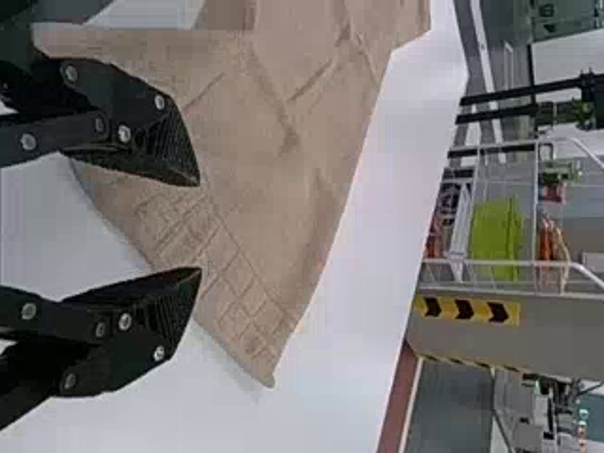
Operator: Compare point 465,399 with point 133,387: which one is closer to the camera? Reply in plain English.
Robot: It looks like point 133,387 is nearer.
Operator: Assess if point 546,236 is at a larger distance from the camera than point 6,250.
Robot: Yes
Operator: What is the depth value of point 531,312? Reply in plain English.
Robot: Its depth is about 6.9ft.
